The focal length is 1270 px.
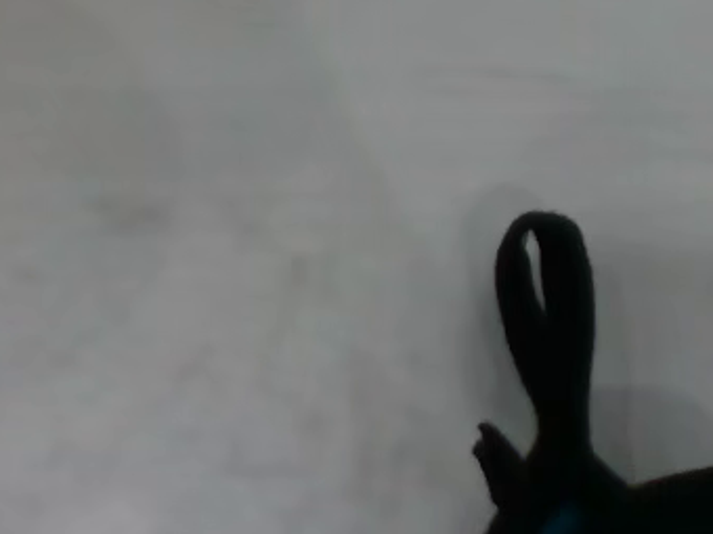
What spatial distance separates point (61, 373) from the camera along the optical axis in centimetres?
20.8

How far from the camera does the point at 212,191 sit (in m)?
0.218

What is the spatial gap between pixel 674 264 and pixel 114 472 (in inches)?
4.07

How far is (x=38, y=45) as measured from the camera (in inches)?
8.62

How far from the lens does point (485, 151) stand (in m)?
0.226

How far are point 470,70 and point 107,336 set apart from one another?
8.0 centimetres

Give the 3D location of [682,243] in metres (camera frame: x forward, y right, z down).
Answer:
(0.228, 0.058, -0.004)

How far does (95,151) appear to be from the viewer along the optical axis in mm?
216

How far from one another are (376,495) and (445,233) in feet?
0.154

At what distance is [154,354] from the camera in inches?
8.32

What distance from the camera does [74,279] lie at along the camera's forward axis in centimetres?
21.2

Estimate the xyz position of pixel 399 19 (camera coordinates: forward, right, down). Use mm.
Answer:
(228, 8, -44)

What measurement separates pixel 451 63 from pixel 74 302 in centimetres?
7.9

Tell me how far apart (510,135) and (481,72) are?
0.041ft

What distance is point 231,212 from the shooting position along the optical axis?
21.8 cm

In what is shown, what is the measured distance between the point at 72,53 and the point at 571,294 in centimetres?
9.5

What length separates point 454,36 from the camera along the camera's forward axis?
0.752ft

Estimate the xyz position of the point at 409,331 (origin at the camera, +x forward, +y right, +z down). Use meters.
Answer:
(0.218, 0.009, 0.011)
